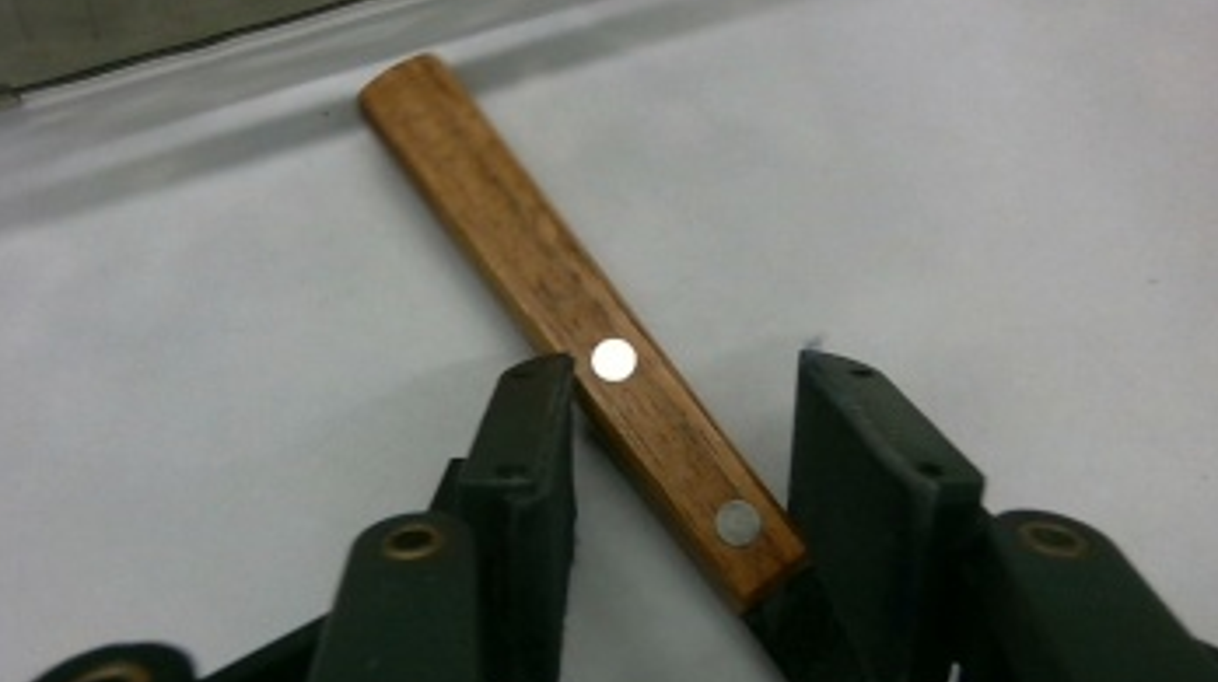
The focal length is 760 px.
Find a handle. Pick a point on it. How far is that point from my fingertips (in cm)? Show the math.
Where the fingertips would meet: at (687, 415), depth ≈ 11.4 cm
Handle: at (708, 494), depth ≈ 9.6 cm
Forward = object depth - fingertip depth = 9.6 - 11.4 = -1.8 cm
Right of the fingertips ≈ 0.1 cm
Down from the fingertips ≈ 0.9 cm
Distance = √(forward² + right² + down²) = √((-1.8)² + 0.1² + 0.9²) = 2.0 cm
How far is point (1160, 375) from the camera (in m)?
0.12
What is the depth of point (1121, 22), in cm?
13.7
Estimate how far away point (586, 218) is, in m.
0.12
